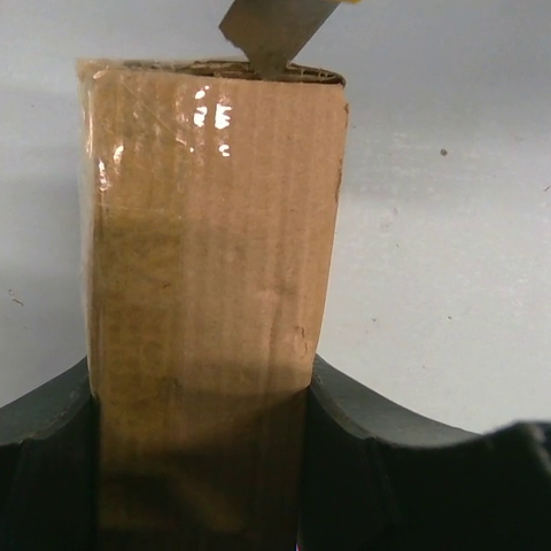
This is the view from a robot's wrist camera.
State the distance between the gripper fingertips and the box at (212, 230). Give it in centimeters. No need to be exact.
7cm

